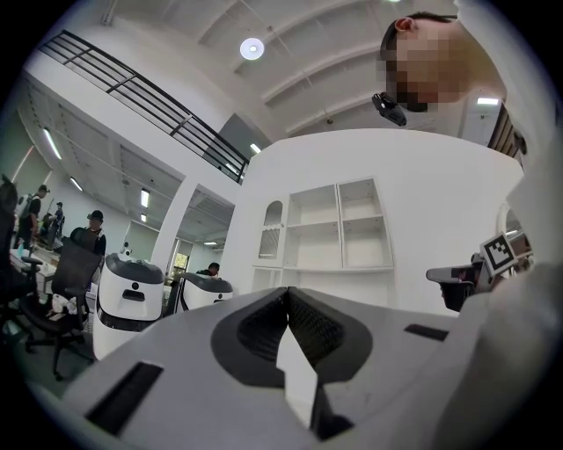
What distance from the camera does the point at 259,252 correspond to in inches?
41.60

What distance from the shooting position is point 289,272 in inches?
37.79

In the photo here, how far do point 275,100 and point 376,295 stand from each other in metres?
5.320

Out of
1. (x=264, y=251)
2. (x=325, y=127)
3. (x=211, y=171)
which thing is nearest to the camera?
(x=264, y=251)

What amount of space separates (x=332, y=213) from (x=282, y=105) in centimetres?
454.1

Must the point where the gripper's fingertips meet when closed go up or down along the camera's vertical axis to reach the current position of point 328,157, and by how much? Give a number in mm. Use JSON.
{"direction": "up", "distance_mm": 849}

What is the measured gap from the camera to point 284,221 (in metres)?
1.041

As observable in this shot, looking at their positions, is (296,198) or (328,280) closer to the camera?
(328,280)

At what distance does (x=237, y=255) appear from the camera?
5.667ft

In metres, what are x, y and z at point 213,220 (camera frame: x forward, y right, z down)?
(3.455, -1.992, -0.099)

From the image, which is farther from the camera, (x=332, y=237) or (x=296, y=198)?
(x=296, y=198)

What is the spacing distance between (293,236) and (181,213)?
1.571m

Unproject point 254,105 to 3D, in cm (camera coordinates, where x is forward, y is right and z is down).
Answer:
(311.1, -88.2, -348.8)

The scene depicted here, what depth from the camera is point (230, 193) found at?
225.4 centimetres

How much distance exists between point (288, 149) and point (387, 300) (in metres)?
2.296

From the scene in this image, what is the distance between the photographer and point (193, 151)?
5.584ft

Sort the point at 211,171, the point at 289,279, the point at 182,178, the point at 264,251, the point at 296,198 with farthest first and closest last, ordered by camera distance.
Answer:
1. the point at 211,171
2. the point at 182,178
3. the point at 296,198
4. the point at 264,251
5. the point at 289,279

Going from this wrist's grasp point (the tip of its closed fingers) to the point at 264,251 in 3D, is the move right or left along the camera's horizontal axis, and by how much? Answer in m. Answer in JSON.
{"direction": "left", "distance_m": 0.170}

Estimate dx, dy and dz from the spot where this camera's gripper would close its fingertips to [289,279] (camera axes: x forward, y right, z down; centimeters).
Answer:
(83.8, 3.2, 36.9)

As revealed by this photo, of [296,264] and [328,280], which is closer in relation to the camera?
[328,280]

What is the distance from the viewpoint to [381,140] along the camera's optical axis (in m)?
1.129

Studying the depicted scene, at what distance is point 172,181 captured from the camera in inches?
80.79

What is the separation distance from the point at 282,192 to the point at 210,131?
204.4cm

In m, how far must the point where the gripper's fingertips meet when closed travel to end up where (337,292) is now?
0.998

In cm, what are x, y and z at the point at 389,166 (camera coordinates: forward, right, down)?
(99.7, 97.8, -53.6)

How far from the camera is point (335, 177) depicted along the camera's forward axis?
1304 mm

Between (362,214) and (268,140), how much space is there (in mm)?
3678
